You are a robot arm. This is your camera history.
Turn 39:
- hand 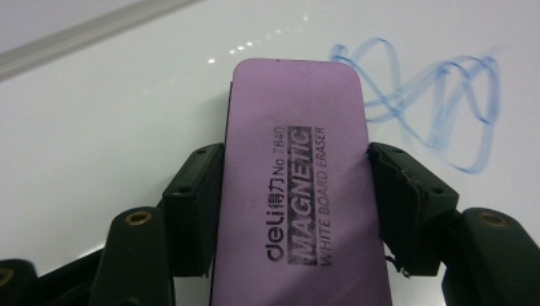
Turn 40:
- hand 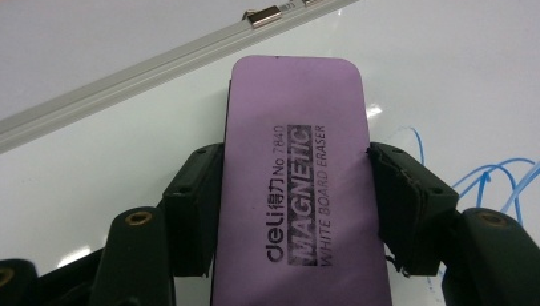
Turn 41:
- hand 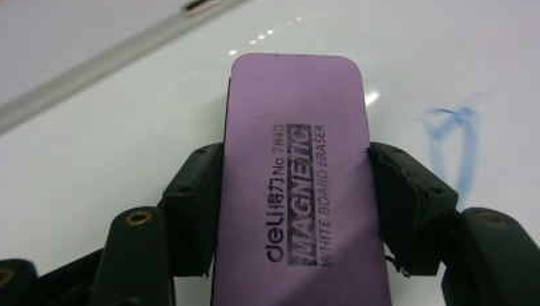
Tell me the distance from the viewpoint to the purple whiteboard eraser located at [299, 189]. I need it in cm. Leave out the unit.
8.4

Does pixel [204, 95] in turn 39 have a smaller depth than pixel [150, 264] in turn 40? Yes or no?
No

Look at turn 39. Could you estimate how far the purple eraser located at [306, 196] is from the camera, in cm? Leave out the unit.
8.3

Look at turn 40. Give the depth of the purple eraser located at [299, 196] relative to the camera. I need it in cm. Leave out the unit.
8.3

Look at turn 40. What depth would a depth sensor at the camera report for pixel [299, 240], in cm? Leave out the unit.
7.8

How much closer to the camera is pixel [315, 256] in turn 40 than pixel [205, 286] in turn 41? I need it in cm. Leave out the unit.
2.8

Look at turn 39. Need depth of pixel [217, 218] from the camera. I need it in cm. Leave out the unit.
8.1

